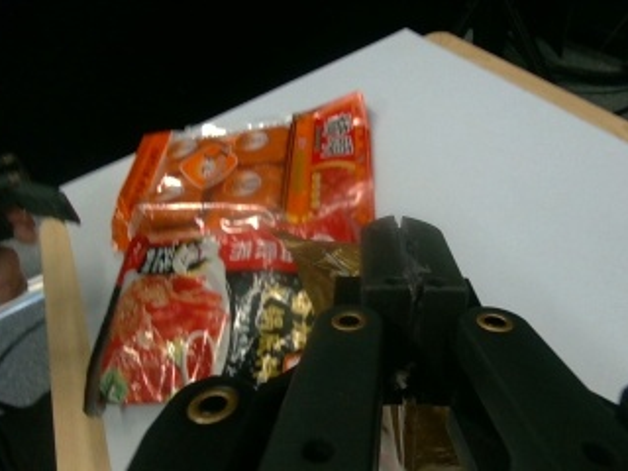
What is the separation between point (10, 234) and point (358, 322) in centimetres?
31.1

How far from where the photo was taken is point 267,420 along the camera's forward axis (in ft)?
0.205

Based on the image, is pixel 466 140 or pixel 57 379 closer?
pixel 57 379

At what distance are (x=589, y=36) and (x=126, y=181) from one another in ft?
4.872

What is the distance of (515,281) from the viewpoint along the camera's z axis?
0.312 meters

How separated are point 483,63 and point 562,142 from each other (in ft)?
0.615

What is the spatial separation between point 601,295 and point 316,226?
0.735 ft

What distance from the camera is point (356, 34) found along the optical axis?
1316 millimetres

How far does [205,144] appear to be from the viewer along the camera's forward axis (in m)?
0.479

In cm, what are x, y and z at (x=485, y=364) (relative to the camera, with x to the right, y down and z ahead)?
(2.6, 1.9, 6.2)

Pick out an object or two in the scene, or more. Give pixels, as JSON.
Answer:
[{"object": "foil", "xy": [324, 260]}]

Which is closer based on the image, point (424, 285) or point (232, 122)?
point (424, 285)

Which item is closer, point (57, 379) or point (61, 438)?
point (61, 438)

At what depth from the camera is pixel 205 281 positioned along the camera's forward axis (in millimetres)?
342

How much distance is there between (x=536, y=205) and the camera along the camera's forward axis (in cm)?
35.2

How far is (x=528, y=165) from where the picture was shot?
1.254 feet

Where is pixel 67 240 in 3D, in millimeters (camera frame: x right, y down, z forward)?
(-259, 5, 476)

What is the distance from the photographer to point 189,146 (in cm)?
48.1
